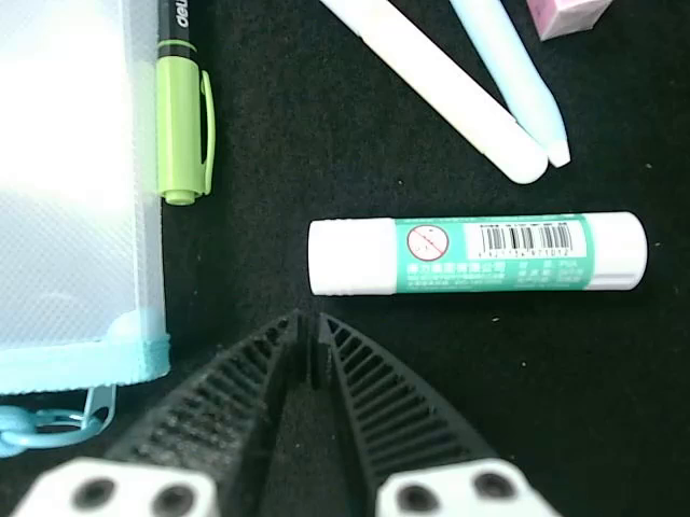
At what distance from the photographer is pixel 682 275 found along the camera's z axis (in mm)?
135

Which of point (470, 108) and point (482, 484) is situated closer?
point (482, 484)

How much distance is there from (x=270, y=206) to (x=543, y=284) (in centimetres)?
8.0

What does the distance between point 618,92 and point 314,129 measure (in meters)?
0.09

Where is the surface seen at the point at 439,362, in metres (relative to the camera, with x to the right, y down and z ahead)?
(0.029, 0.031, 0.140)

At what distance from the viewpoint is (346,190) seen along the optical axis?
0.14m

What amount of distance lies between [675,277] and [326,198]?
100mm

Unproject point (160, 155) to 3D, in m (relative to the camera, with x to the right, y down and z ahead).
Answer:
(-0.052, -0.029, 0.143)

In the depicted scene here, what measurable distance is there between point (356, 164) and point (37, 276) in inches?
4.07

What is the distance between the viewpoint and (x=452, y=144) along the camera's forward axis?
143 millimetres

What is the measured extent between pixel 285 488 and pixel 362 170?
0.315 feet

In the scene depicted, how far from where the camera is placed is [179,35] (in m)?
0.14

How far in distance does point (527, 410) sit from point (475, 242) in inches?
1.99

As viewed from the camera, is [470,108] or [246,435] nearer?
[246,435]

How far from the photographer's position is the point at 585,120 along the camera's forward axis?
0.458ft

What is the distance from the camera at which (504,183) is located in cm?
14.1

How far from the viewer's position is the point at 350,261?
130 mm

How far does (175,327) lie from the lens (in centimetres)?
14.6

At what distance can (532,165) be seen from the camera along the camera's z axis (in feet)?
0.44

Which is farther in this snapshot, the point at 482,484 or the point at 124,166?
the point at 124,166

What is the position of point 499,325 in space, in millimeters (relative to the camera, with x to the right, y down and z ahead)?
(46, 21, 139)
